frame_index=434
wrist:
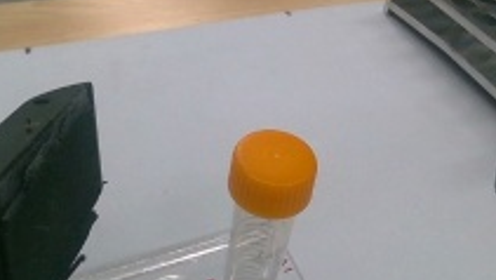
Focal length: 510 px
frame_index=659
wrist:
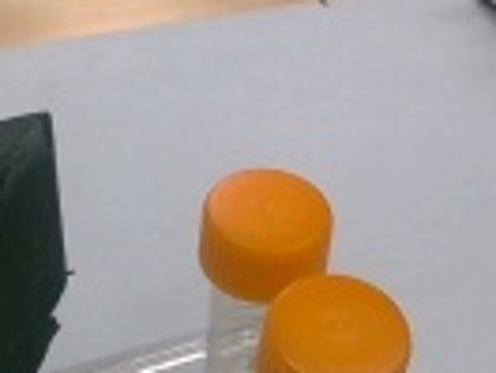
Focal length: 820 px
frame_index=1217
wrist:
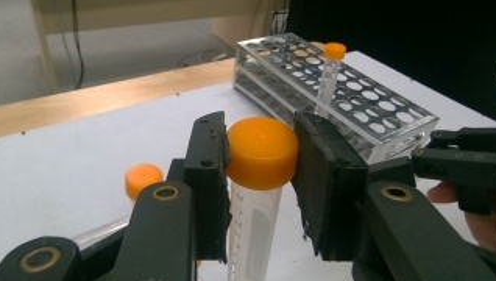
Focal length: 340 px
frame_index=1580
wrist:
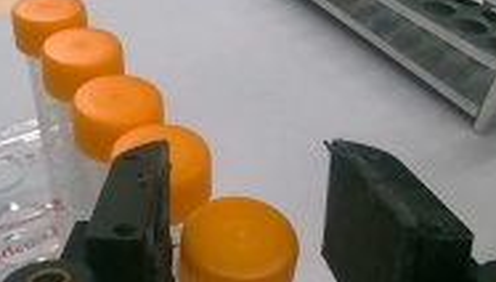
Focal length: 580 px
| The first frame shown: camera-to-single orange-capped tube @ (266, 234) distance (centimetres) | 12.9 |
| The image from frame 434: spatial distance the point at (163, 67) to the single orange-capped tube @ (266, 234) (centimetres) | 23.5 |
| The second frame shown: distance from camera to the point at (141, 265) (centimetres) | 28.0 |
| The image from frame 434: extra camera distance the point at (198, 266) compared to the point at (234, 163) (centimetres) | 3.2 |
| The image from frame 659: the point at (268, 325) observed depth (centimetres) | 11.4 |
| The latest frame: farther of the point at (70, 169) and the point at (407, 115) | point at (407, 115) |
